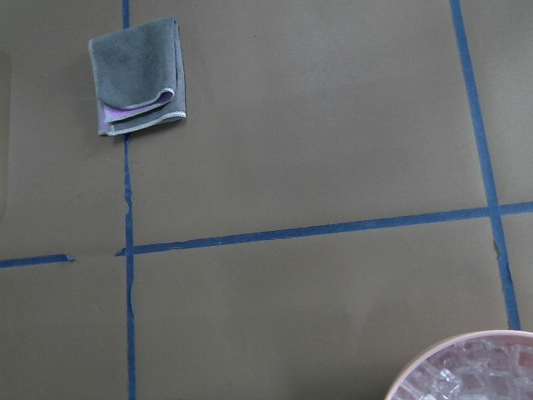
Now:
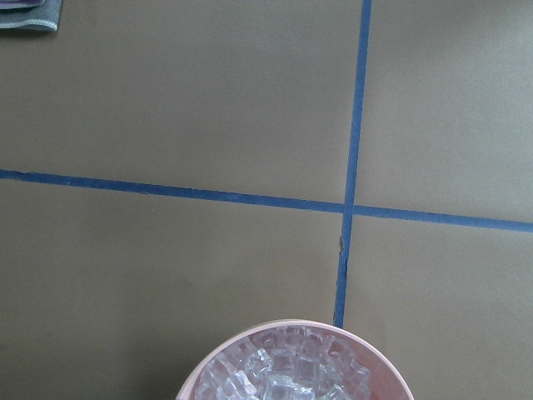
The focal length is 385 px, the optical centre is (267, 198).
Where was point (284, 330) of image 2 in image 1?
[462, 347]
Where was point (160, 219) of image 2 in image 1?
[306, 259]
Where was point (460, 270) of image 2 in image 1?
out of view
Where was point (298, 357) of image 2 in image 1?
[486, 373]
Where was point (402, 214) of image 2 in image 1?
out of view
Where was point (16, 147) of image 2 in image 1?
[172, 221]
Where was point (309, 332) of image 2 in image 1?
[491, 346]
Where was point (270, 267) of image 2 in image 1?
[425, 285]
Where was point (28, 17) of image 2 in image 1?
[163, 113]
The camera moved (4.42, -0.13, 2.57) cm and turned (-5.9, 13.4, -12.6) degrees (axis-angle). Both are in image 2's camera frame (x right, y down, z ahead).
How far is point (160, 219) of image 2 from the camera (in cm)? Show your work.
Same point in image 1: (306, 259)
Lens distortion: small
Without the rotation = (306, 259) rotated by (5.9, -13.4, 12.6) degrees = (206, 216)
Shift in x = 206 - 160 = 46 px
Pixels from centre = 206 - 267 = -61 px
Depth = (focal length * move right - pixels from centre * move ahead) / shift = (385 * 4.42 - (-61) * 2.57) / 46 = (1701.7 - (-156.77)) / 46 = 1858.47 / 46 = 40.4 cm
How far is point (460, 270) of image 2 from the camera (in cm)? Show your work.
Same point in image 1: out of view, so can't triangulate
Estimated depth: about 40.8 cm
